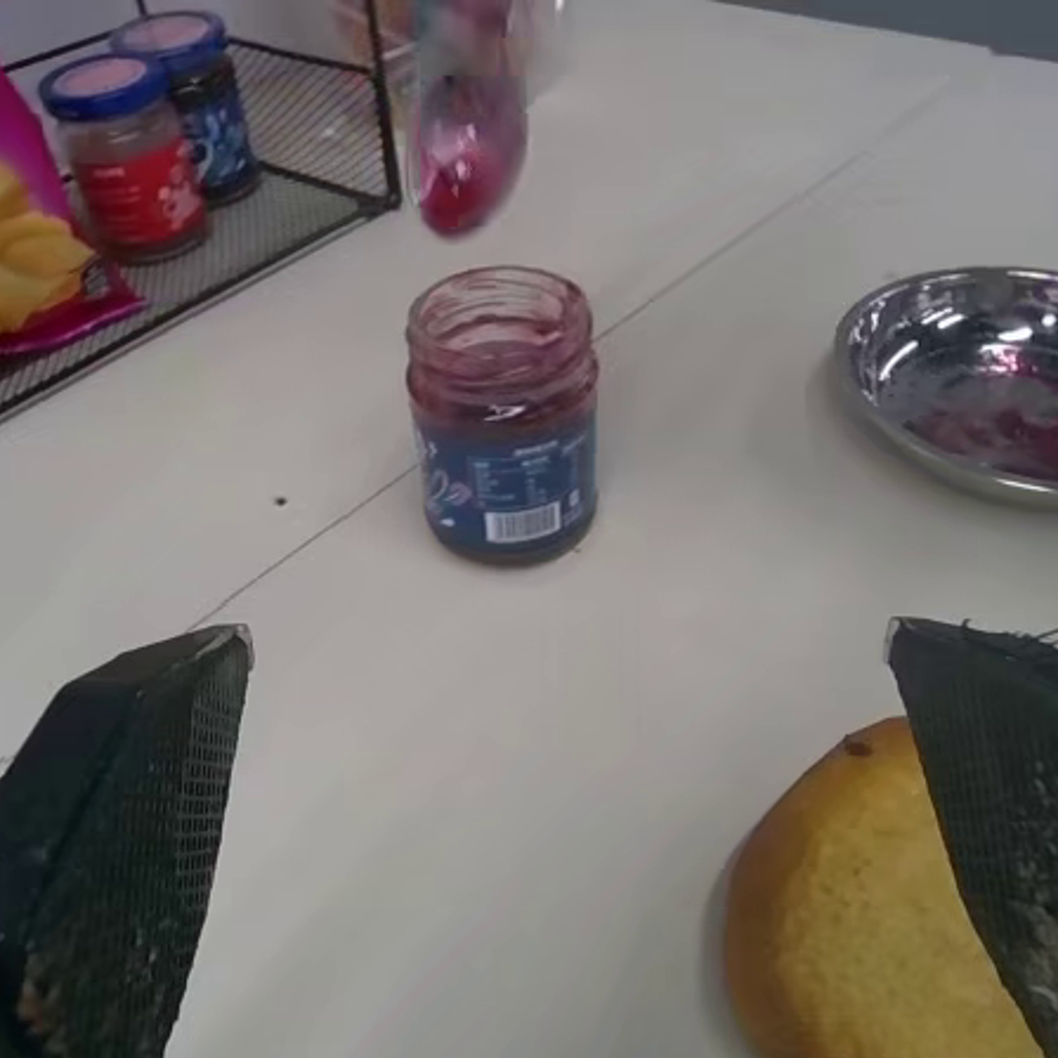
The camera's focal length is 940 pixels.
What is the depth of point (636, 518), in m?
0.324
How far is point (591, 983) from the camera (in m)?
0.215
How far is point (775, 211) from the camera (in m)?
0.483
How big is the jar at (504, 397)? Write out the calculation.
Physical size ≈ 9.0 cm
Endpoints: (504, 268), (504, 560)
Size in pixels = 560 − 268 = 292 px
